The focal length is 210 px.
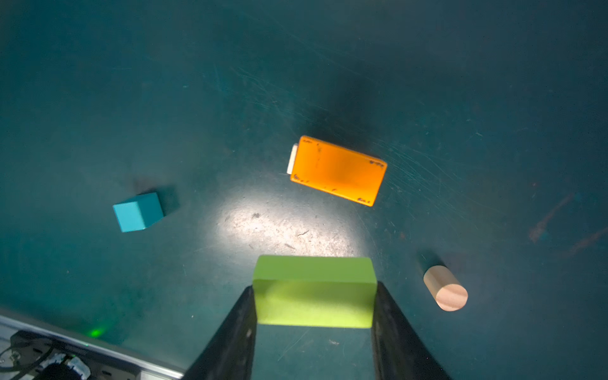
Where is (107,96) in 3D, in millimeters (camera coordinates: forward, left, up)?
(233, 218, 80)

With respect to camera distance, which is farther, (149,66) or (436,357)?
(436,357)

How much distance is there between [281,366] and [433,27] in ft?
1.364

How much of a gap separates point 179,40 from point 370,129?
0.209m

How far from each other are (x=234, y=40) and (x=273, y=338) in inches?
13.36

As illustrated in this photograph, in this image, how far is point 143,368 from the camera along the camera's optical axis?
0.320 m

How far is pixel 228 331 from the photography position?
68mm

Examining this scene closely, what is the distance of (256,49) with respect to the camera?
209mm

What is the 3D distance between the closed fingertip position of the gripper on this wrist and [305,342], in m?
0.248

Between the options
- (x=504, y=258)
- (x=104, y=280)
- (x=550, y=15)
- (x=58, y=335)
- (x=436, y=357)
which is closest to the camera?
(x=550, y=15)

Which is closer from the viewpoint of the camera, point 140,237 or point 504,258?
point 504,258

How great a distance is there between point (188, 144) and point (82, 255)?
220mm

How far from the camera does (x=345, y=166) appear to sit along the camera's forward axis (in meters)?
0.127

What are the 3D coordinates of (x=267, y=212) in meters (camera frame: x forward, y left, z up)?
(0.246, 0.044, -0.041)

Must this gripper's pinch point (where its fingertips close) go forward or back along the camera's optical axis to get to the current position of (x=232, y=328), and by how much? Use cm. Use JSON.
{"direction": "back", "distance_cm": 2.5}

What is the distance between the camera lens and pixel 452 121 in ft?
0.682

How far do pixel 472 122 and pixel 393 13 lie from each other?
0.122m

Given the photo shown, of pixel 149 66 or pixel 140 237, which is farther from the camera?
pixel 140 237

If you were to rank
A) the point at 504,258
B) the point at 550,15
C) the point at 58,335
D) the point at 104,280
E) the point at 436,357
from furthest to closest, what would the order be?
the point at 58,335, the point at 104,280, the point at 436,357, the point at 504,258, the point at 550,15

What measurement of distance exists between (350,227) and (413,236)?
0.229 feet

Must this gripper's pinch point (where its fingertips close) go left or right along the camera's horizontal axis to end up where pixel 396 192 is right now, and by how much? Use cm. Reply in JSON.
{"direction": "right", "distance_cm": 9.8}

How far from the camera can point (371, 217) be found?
23.7 centimetres

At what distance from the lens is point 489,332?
255mm

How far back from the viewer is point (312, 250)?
252 mm

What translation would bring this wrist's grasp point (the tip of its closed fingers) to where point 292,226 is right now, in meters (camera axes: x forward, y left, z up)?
(0.153, 0.014, -0.006)

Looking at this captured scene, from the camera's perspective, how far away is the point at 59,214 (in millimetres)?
274

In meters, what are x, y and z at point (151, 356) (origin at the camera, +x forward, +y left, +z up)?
(0.316, 0.229, -0.253)
